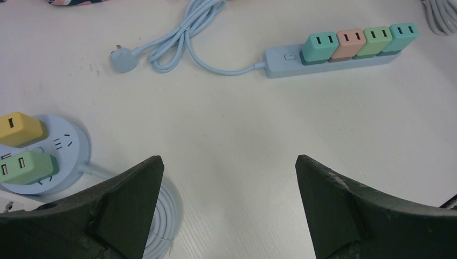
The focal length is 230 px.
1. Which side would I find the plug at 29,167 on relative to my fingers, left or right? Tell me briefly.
For the plug at 29,167, it's left.
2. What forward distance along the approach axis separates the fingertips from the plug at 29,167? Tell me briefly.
Close to 5.4 centimeters.
